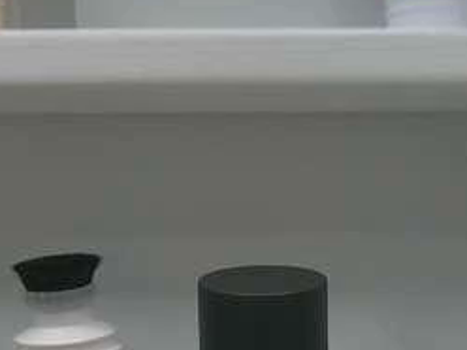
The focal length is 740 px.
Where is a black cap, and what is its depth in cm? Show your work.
Pixel: (55, 271)
Endpoints: (20, 277), (95, 269)
Apparent span = sqrt((95 - 20)**2 + (277 - 269)**2) = 75 px
Real span ~ 2.7 cm
Distance = focal length * real span / apparent span = 740 * 2.7 / 75 = 26.6 cm
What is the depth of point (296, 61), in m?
0.238
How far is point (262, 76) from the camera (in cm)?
23.9
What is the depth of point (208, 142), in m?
0.334
